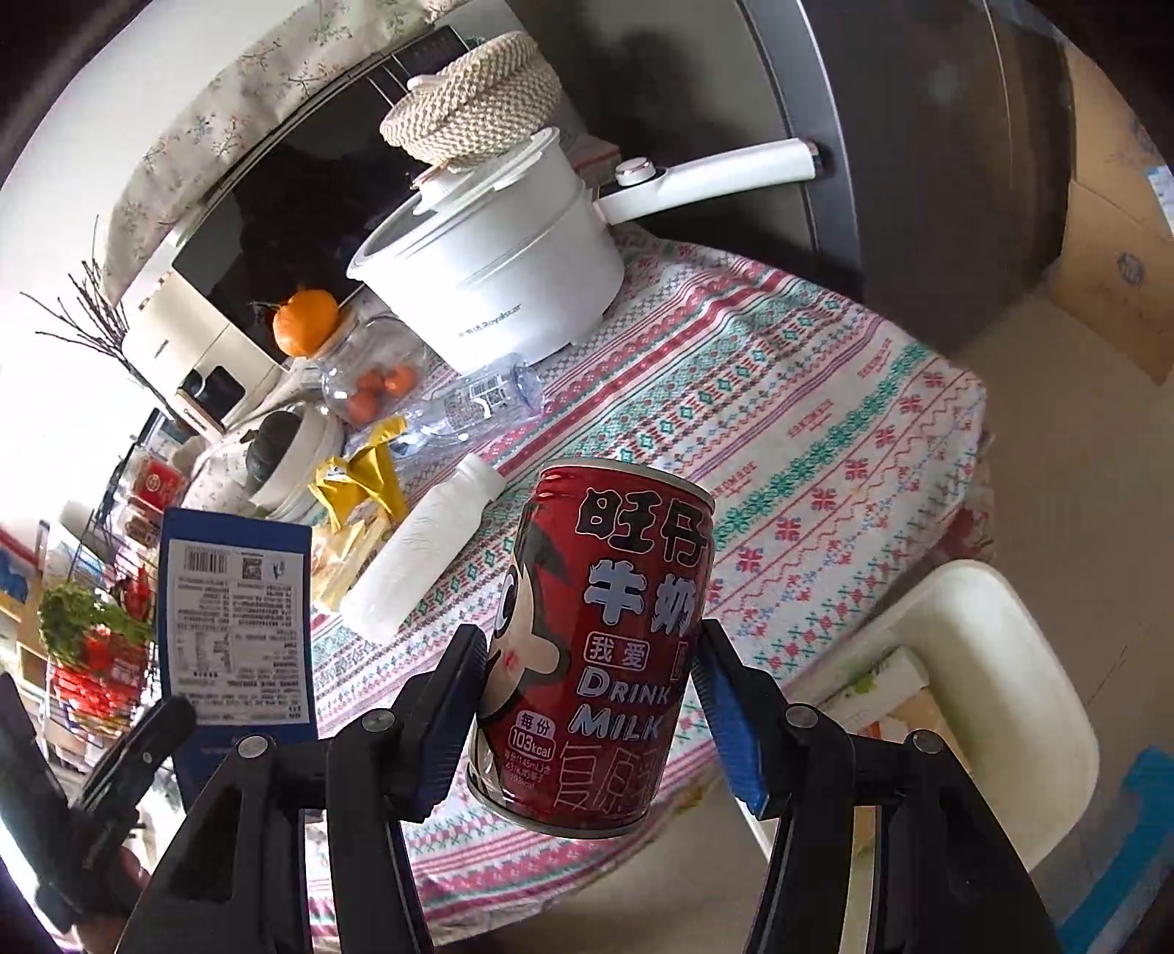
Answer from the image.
| the tablecloth located at (808, 441) / the red milk can located at (599, 654) distance | 23 centimeters |
| the red milk can located at (599, 654) measured width | 5 centimeters |
| distance from camera to the red milk can located at (599, 654) | 9 centimeters |
